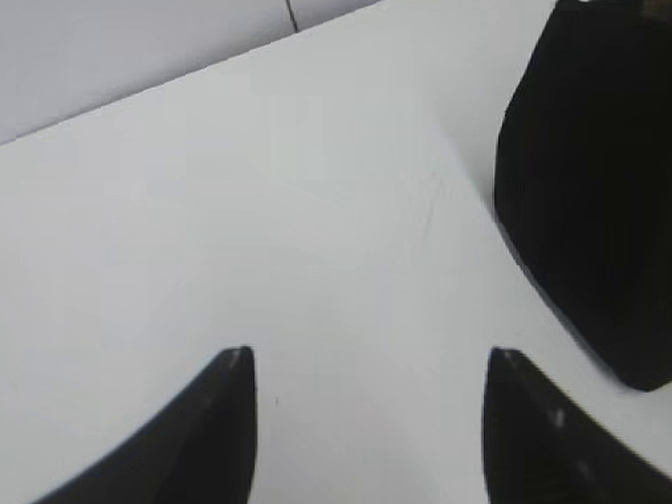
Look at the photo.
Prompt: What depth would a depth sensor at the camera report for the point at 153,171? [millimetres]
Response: The point at 153,171 lies at roughly 510 mm from the camera.

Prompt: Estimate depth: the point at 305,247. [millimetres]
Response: The z-distance from the camera to the point at 305,247 is 442 mm.

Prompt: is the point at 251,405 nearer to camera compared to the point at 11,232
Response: Yep

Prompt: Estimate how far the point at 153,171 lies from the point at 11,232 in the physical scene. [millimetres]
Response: The point at 153,171 lies at a distance from the point at 11,232 of about 115 mm.

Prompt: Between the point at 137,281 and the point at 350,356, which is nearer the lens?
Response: Checking the point at 350,356 against the point at 137,281, the one with less depth is the point at 350,356.

